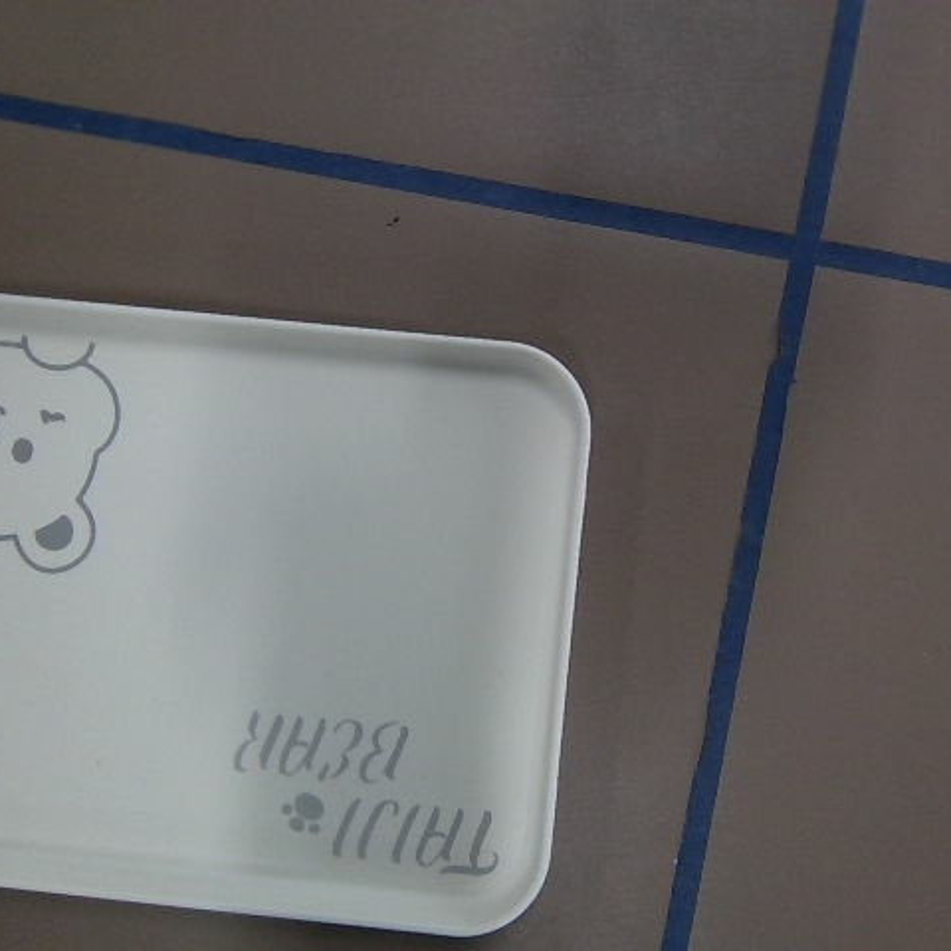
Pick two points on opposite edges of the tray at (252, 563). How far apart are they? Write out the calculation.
True span: about 22.6 cm
Opposite edges: (206, 907), (261, 319)
Span in the image = sqrt((261 - 206)^2 + (907 - 319)^2) = 591 px
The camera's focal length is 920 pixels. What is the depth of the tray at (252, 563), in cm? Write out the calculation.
Distance = focal length * true span / span in the image = 920 * 22.6 / 591 = 35.2 cm
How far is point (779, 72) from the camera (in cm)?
35.8
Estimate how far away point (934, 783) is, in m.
0.353
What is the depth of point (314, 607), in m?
0.354
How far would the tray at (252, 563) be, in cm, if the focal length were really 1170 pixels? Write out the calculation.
Distance = focal length * true span / span in the image = 1170 * 22.6 / 591 = 44.7 cm
